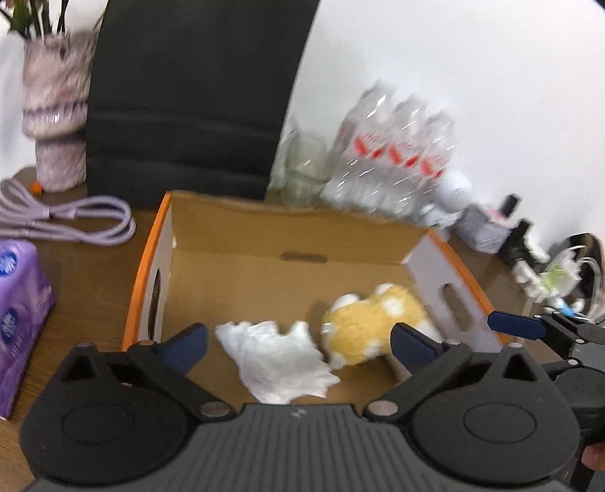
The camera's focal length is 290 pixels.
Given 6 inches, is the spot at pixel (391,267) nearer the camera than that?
no
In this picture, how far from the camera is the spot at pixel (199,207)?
roughly 10.8 inches
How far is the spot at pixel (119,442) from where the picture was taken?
roughly 1.5 inches
